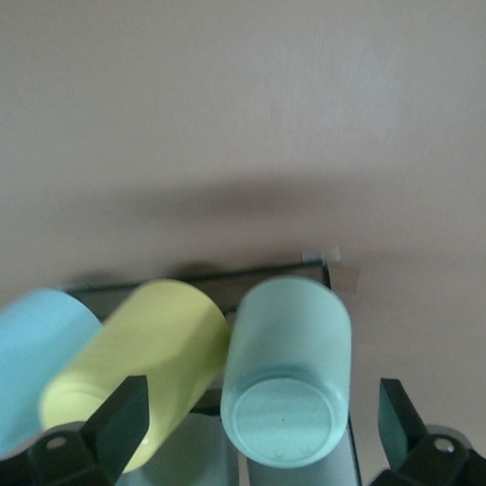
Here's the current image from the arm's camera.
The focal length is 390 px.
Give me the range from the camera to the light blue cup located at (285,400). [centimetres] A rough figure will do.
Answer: 16cm
